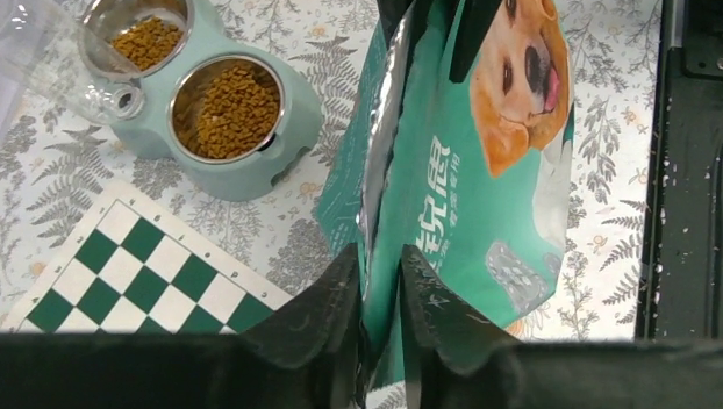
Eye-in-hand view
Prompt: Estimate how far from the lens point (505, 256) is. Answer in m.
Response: 0.240 m

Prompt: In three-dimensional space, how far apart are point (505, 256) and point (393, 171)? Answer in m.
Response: 0.134 m

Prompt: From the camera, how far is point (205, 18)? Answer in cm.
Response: 53.4 cm

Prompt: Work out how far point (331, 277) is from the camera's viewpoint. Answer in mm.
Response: 114 mm

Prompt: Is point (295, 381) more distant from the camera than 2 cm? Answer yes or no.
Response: Yes

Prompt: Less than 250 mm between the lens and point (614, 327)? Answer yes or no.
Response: No

